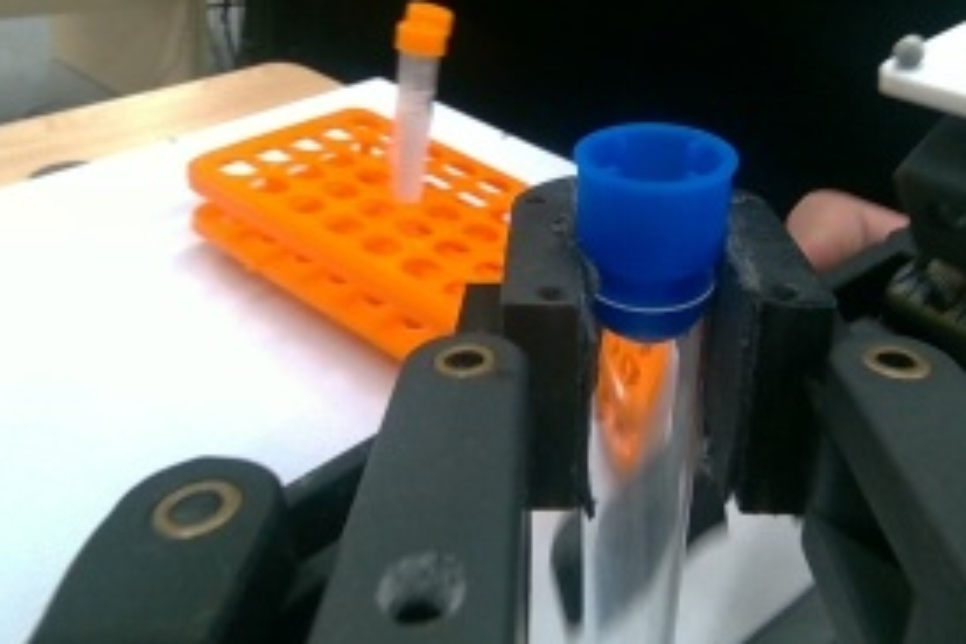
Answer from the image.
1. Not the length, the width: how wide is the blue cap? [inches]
Best guess: 0.7 inches.
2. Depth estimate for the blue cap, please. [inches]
Maybe 3.4 inches.
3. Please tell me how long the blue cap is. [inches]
Estimated 1.1 inches.
